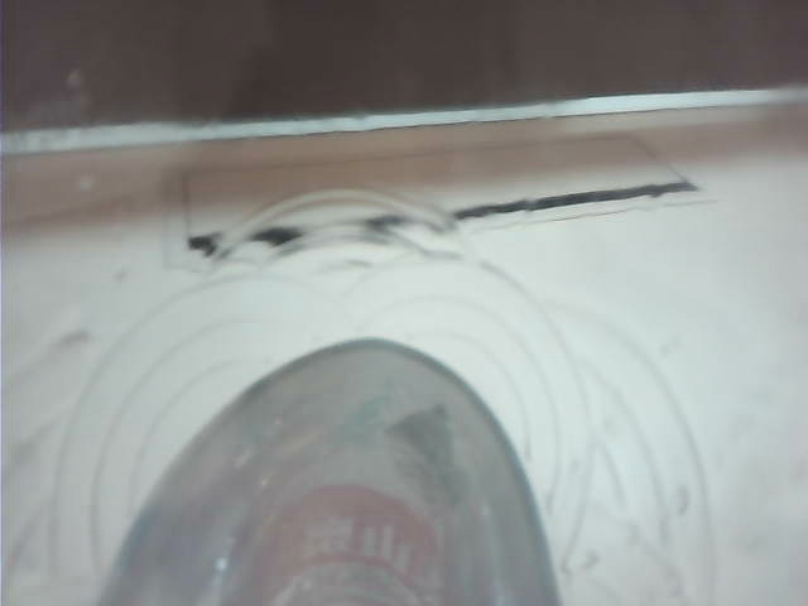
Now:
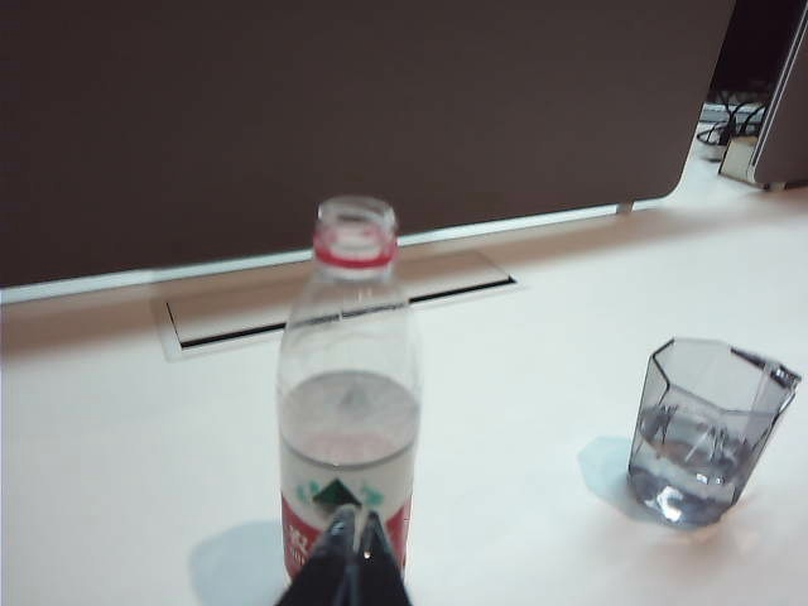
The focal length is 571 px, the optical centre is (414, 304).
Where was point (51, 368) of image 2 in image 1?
[0, 261]
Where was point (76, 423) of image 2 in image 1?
[5, 358]
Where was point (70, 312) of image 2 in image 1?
[51, 179]
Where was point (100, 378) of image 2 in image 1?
[62, 284]
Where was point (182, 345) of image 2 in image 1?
[190, 242]
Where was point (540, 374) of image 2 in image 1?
[751, 350]
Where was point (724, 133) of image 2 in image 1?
out of view
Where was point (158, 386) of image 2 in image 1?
[141, 308]
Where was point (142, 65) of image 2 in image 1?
out of view
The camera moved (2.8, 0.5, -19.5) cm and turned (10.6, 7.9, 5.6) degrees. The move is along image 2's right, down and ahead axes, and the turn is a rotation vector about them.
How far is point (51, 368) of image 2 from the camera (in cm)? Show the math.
Match in image 1: (0, 261)
Lens distortion: small
Without the rotation = (0, 261) rotated by (-10.6, -7.9, -5.6) degrees = (-137, 419)
Shift in x = -137 - 51 = -188 px
Pixels from centre = -137 - 414 = -551 px
Depth = (focal length * move right - pixels from centre * move ahead) / shift = (571 * 2.8 - (-551) * (-19.5)) / (-188) = (1598.8 - 10744.5) / (-188) = -9145.7 / (-188) = 48.6 cm
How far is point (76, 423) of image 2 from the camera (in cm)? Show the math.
Match in image 1: (5, 358)
Lens distortion: small
Without the rotation = (5, 358) rotated by (-10.6, -7.9, -5.6) degrees = (-137, 533)
Shift in x = -137 - 76 = -213 px
Pixels from centre = -137 - 414 = -551 px
Depth = (focal length * move right - pixels from centre * move ahead) / shift = (571 * 2.8 - (-551) * (-19.5)) / (-213) = (1598.8 - 10744.5) / (-213) = -9145.7 / (-213) = 42.9 cm
